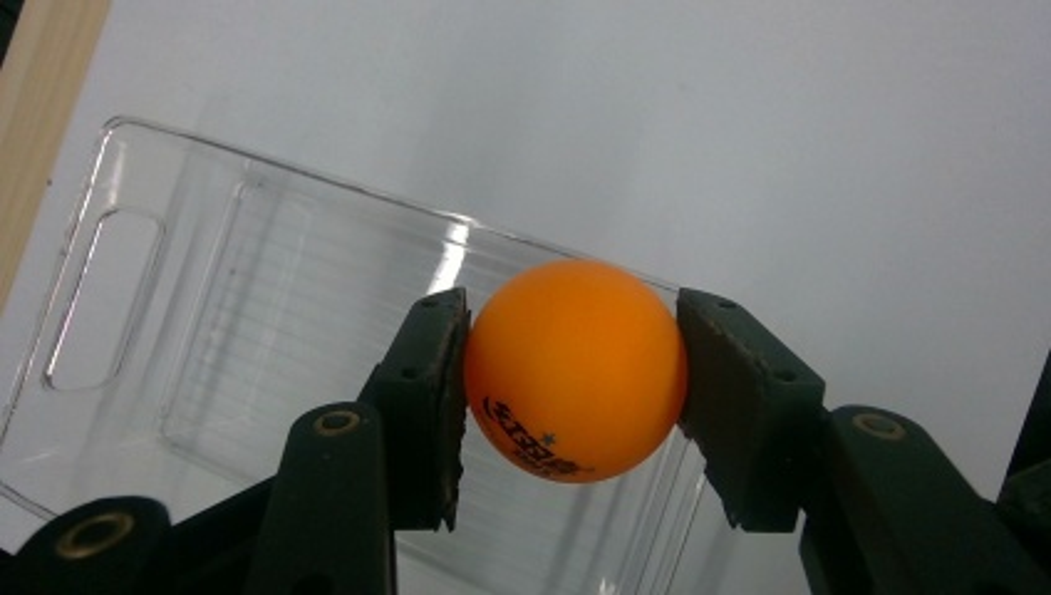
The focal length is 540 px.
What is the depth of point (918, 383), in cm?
22.5
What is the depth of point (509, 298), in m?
0.084
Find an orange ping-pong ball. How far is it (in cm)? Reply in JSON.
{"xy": [576, 370], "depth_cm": 7.3}
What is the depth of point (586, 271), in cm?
8.7
